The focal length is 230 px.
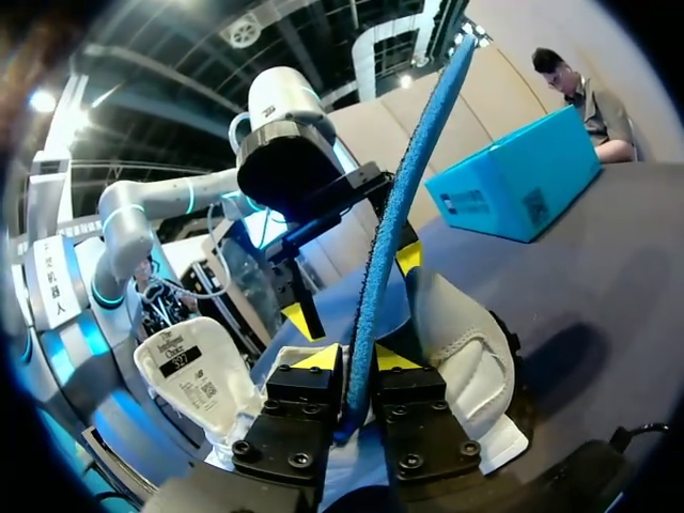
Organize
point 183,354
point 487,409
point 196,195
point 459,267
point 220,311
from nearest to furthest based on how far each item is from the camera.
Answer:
1. point 487,409
2. point 183,354
3. point 459,267
4. point 196,195
5. point 220,311

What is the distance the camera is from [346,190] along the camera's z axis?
17.8 cm

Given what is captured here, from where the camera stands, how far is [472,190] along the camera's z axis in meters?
0.340

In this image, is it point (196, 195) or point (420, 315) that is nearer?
point (420, 315)

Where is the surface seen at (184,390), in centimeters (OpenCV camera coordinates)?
(-11.6, 8.6, 9.9)

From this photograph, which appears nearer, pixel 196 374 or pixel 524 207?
pixel 196 374

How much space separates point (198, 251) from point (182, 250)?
0.861 feet

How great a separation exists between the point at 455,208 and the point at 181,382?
1.777 ft

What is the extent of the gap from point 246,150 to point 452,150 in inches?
89.80

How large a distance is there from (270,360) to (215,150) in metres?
5.835

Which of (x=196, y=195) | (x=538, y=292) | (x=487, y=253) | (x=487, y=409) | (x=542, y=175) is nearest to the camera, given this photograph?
(x=487, y=409)

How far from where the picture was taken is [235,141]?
27.1 cm

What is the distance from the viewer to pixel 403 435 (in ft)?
0.170

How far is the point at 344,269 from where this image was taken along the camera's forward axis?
2.193m

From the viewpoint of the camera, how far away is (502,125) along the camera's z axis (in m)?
1.647

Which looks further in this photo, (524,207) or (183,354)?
(524,207)

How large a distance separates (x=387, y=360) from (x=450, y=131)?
239.4 cm

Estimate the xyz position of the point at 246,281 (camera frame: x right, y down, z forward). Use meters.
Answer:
(-1.301, 0.220, 2.408)

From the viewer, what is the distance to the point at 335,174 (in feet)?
0.586

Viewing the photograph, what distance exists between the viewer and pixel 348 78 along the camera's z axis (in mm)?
4285

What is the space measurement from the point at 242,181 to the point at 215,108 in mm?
5181

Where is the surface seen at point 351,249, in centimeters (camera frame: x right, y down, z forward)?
(-5.8, -12.0, 203.1)

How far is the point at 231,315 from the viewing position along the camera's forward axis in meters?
2.432
